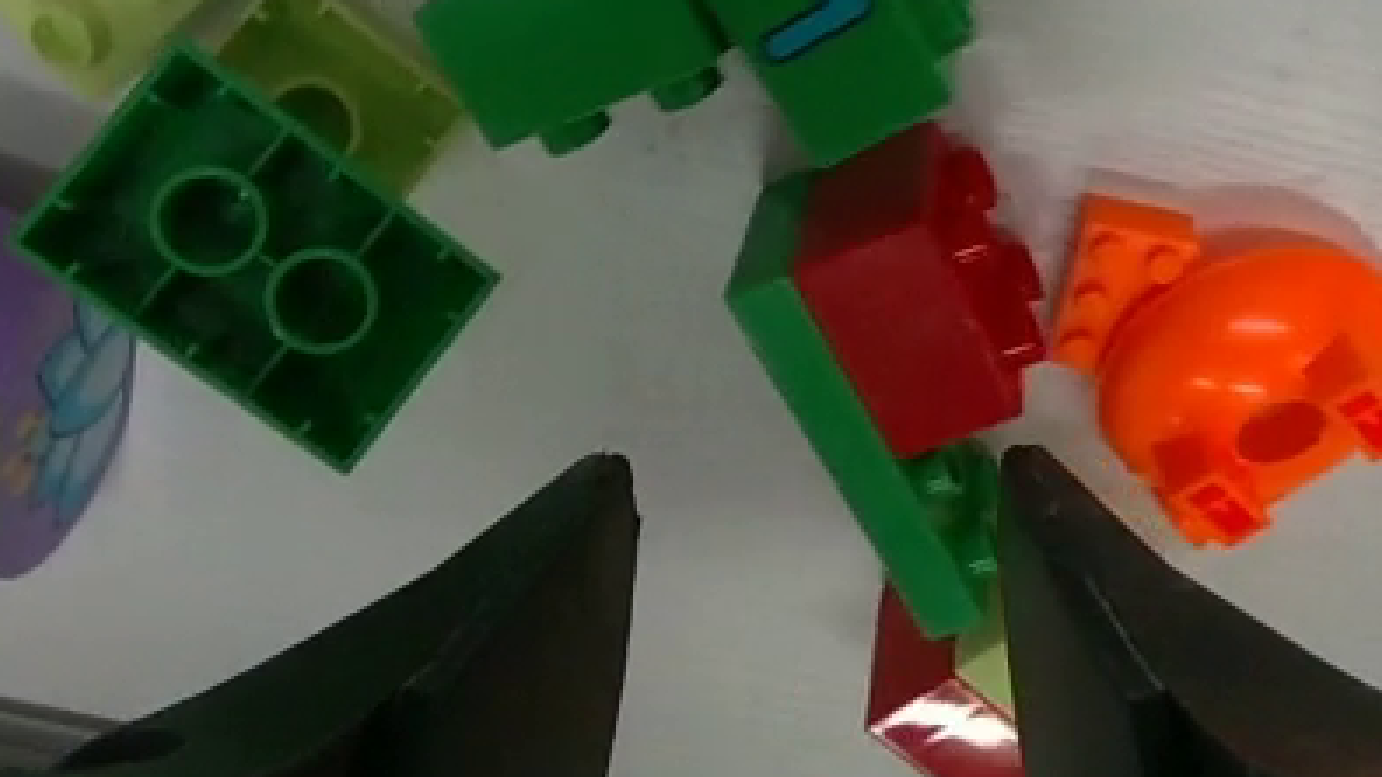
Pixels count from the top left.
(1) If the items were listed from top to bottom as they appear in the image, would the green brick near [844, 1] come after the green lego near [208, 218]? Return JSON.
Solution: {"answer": "no"}
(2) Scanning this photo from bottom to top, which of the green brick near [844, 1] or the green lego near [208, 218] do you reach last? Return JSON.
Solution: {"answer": "the green brick"}
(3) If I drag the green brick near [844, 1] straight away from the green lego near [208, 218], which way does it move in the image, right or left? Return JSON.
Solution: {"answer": "right"}
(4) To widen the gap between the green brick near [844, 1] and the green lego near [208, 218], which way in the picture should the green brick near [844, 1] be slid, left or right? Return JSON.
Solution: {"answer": "right"}
